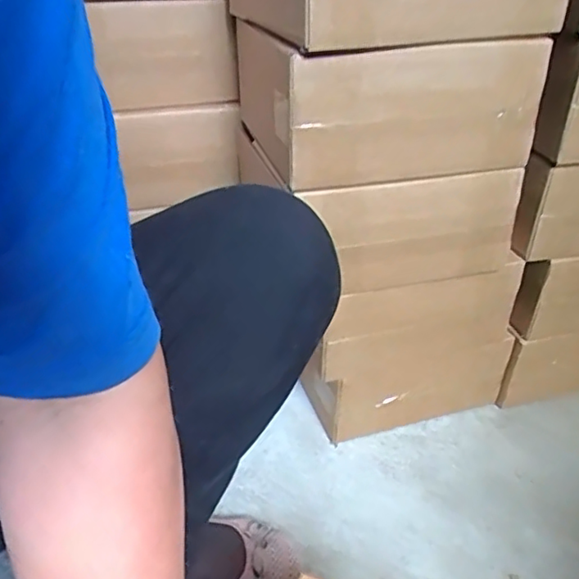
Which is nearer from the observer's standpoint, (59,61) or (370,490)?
(59,61)

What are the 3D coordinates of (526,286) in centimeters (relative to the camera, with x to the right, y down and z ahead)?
(28.6, -0.4, 73.3)

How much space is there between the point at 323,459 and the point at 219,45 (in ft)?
1.745

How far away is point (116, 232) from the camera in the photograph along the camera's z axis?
286 millimetres

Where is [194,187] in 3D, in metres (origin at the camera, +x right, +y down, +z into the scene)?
(-0.122, -0.130, 0.784)

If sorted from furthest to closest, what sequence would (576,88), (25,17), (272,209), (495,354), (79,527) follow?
(495,354), (576,88), (272,209), (79,527), (25,17)

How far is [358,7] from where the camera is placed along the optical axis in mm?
511

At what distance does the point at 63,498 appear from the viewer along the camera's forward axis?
0.276m

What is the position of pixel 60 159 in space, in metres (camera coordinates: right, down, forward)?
(-0.095, -0.054, 0.253)

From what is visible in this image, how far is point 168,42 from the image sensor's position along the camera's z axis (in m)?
0.734

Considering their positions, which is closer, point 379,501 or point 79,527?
point 79,527

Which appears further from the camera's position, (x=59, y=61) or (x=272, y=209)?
(x=272, y=209)

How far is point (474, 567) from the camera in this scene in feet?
2.203

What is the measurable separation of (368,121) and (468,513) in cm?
46.6

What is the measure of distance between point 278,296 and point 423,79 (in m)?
0.263

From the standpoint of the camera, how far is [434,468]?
2.500ft

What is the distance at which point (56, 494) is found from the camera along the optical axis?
0.276 meters

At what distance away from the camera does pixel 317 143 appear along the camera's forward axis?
57.4 centimetres

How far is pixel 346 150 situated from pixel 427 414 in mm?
416

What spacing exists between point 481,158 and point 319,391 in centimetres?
35.4

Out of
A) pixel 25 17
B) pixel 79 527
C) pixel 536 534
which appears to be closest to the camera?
pixel 25 17

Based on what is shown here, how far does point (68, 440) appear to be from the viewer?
0.926ft

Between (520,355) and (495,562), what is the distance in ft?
0.840
